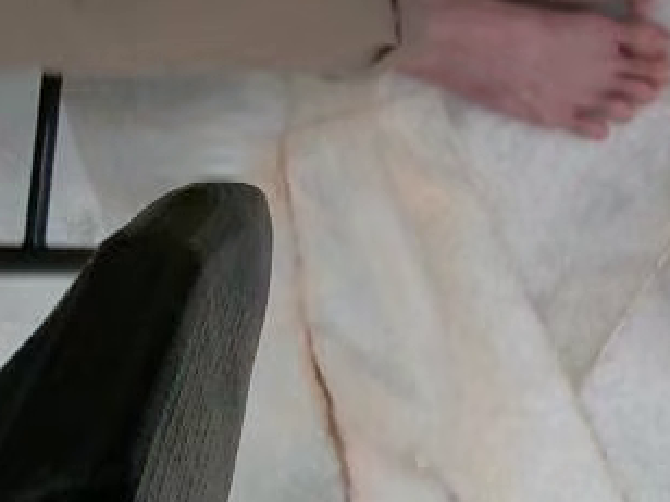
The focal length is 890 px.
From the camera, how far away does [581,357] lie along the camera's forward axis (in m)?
0.66

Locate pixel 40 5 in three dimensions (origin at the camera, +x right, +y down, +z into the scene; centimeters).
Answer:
(-10.9, -9.1, 33.3)

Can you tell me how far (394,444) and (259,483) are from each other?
0.405 feet

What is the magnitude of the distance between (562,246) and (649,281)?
68mm

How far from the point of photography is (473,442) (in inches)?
27.08

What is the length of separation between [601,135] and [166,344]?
24.30 inches

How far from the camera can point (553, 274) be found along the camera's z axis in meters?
0.66

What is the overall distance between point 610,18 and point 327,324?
327mm

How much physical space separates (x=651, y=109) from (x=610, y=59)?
0.05 meters

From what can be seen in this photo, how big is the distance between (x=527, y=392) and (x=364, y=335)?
0.448 ft

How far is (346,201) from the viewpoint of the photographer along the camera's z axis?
0.73 metres

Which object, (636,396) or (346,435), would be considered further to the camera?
(346,435)

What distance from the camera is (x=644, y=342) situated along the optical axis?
0.64m

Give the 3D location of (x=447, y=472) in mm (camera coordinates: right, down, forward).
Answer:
(86, 166, 696)

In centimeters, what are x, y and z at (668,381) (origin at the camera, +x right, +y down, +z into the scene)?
(23.7, 9.2, 62.9)

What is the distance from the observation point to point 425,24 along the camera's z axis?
602mm

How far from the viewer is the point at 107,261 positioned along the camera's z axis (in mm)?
80

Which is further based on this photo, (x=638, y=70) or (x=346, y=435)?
(x=346, y=435)

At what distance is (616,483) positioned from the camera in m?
0.64

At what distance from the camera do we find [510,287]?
0.68m
